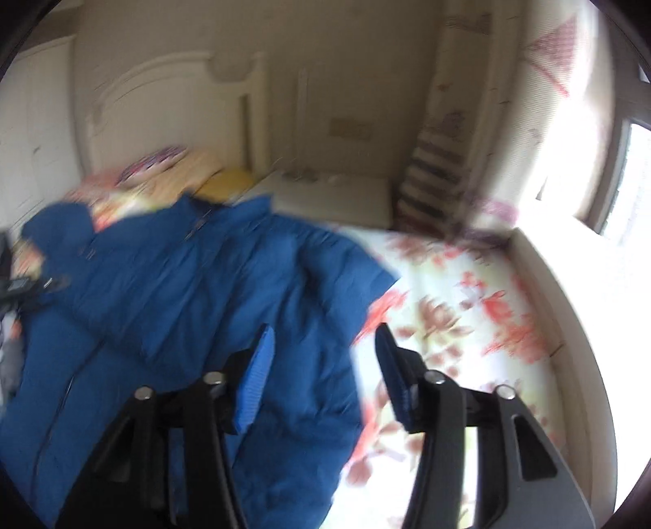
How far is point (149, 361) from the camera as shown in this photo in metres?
0.169

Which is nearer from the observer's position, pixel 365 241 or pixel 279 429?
pixel 279 429

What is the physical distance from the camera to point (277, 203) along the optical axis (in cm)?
80.9

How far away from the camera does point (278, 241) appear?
0.968ft

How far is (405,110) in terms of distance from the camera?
2.723 ft

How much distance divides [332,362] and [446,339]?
140 mm

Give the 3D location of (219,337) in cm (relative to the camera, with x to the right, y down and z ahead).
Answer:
(-8.3, 5.2, 18.1)

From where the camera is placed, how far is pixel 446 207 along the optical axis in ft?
2.266

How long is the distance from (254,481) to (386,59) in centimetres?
116.1

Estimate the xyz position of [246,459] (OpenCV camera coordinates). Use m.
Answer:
(-0.054, 0.127, 0.130)

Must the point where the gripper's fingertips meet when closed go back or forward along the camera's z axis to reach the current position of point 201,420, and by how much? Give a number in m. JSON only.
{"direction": "back", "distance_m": 0.074}

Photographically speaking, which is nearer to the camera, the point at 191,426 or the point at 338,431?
the point at 191,426

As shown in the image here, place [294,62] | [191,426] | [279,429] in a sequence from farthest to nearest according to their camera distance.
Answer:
[294,62]
[279,429]
[191,426]

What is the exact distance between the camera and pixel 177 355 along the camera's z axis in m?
0.171

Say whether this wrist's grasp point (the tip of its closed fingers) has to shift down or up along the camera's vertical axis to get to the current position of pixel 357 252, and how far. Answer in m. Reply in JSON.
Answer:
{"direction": "up", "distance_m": 0.059}

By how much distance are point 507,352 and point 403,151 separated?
948mm

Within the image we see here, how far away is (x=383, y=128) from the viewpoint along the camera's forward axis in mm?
900

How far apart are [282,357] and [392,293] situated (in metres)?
0.170

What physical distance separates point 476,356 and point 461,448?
0.737 feet

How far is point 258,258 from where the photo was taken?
26.0 centimetres

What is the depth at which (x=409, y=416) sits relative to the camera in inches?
2.62

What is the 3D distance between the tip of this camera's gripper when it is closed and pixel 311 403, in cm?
6.3

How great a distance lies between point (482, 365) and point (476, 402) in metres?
0.195

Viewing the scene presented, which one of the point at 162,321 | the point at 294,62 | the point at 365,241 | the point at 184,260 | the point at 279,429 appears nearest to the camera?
the point at 279,429

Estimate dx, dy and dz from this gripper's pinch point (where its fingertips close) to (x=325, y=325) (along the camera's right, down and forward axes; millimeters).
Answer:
(-1, 7, 74)

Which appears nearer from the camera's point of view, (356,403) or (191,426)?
(191,426)

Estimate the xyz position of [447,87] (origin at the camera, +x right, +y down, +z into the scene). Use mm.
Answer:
(358, -543, 534)
